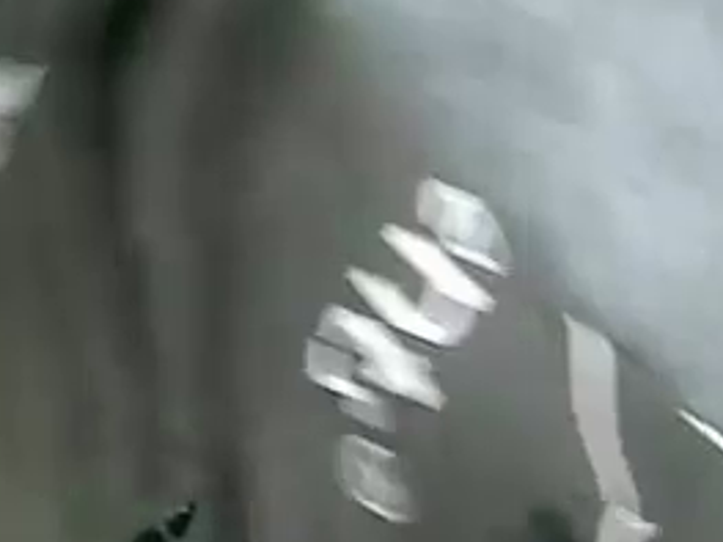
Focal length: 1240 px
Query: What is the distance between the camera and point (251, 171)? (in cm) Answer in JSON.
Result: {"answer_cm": 17.6}
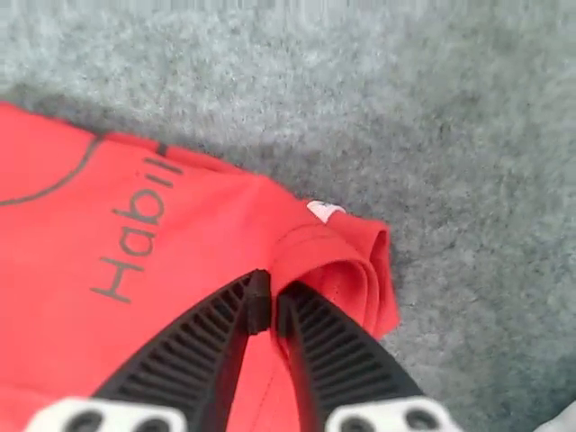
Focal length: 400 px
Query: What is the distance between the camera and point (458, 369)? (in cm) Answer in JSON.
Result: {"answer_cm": 17.6}
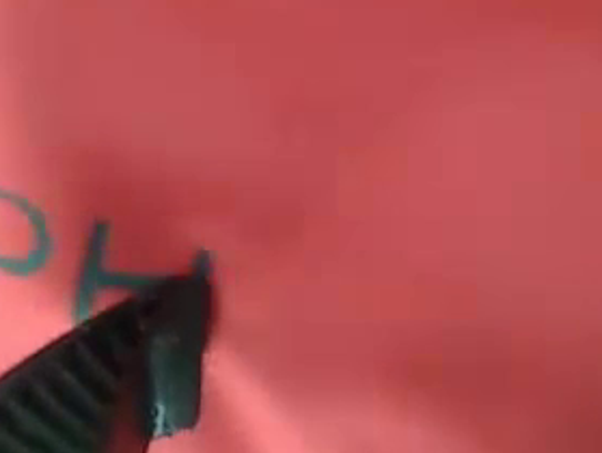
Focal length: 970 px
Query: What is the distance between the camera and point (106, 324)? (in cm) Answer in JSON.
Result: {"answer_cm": 11.8}
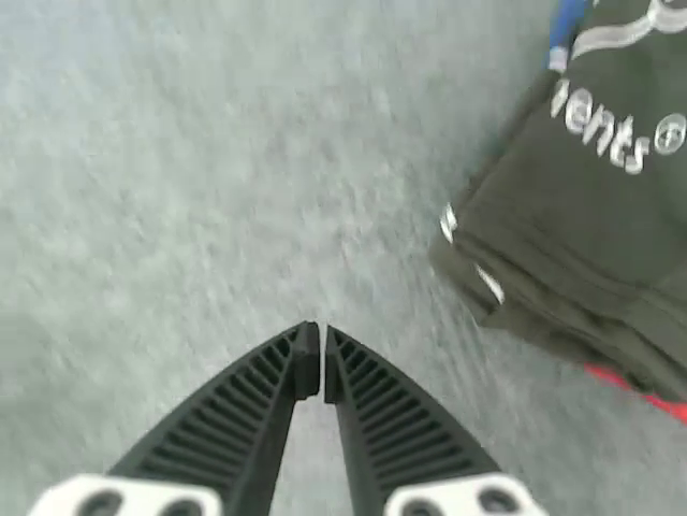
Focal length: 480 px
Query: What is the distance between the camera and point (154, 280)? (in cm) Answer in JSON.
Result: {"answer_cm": 29.5}
